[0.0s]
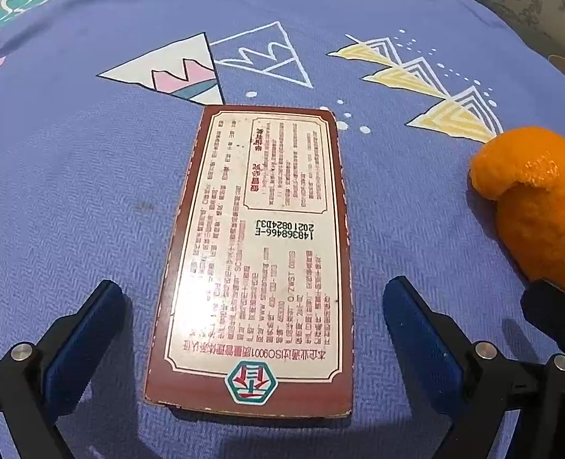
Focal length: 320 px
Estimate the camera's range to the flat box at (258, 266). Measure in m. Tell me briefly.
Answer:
0.097 m.
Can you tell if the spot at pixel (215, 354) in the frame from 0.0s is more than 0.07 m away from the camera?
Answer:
yep
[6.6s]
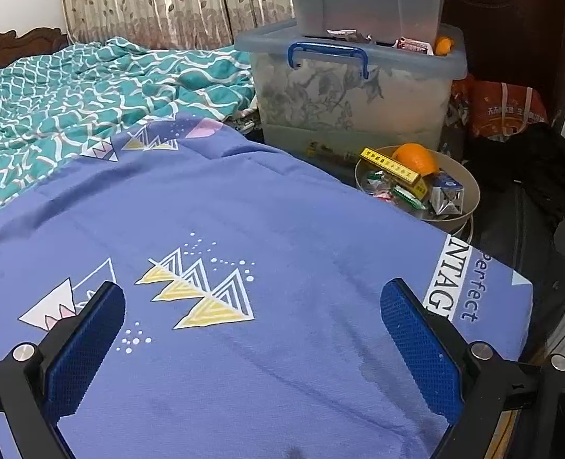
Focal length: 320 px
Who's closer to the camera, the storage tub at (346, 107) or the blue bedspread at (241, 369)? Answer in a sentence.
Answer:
That would be the blue bedspread.
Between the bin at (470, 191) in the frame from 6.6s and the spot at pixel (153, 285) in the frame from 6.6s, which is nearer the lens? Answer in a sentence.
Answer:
The spot at pixel (153, 285) in the frame from 6.6s is closer.
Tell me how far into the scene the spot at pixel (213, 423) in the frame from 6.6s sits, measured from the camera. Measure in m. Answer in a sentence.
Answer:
Its depth is about 0.221 m.
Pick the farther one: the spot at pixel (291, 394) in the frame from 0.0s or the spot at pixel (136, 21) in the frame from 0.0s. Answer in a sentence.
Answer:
The spot at pixel (136, 21) in the frame from 0.0s is the farther one.
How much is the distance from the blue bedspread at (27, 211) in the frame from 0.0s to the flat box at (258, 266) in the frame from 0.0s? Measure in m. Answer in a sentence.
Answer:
They're about 0.130 m apart.
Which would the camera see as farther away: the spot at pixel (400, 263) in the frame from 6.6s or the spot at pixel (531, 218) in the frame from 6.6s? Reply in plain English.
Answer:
The spot at pixel (531, 218) in the frame from 6.6s, by depth.
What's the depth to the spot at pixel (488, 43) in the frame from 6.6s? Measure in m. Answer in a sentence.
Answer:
The camera is 0.937 m from the spot at pixel (488, 43) in the frame from 6.6s.
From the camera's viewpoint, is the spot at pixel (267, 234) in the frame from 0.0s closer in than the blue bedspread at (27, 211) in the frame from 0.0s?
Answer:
yep
